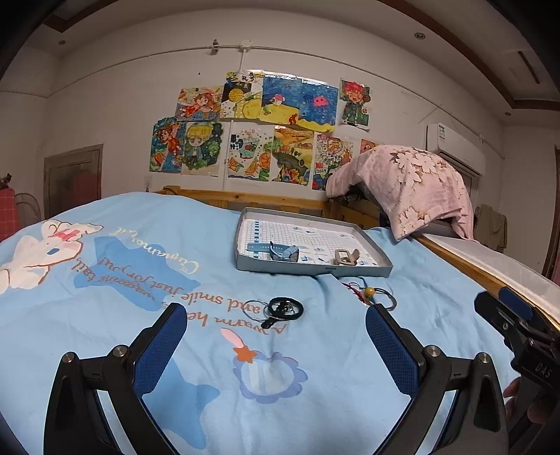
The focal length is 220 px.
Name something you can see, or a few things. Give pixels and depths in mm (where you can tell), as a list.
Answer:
- yellow bead [369, 292]: 348 mm
- grey tray [312, 270]: 410 mm
- pink floral cloth [403, 182]: 626 mm
- blue watch [284, 251]

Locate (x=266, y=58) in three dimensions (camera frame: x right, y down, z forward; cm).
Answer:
(-7.1, -122.9, 103.5)

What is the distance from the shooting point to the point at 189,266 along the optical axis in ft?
1.17

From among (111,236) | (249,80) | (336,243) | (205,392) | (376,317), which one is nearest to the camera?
(376,317)

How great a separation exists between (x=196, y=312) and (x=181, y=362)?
9.7 centimetres

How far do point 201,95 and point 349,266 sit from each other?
1.36 metres

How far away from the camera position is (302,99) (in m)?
1.16

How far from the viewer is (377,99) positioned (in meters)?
1.17

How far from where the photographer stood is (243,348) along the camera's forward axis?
0.21m

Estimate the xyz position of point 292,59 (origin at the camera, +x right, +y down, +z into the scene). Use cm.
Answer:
(10.6, -123.4, 104.9)

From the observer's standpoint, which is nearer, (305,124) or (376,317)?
(376,317)

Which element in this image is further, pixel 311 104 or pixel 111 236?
pixel 311 104

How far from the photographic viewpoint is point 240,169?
1273 mm

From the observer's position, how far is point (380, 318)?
0.294ft

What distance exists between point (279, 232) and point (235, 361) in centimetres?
39.4

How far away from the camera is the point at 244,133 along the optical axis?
1.20 metres

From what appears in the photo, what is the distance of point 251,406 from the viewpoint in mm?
143

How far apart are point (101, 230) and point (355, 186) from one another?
1.04 metres
